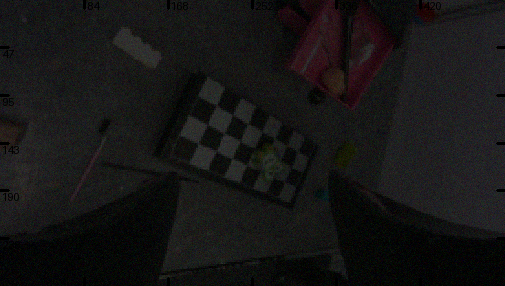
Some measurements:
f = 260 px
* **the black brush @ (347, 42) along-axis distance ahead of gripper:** 33.9 cm
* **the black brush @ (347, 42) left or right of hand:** Right
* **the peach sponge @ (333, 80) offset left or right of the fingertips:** 13.6 cm right
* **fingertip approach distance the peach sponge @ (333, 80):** 28.2 cm
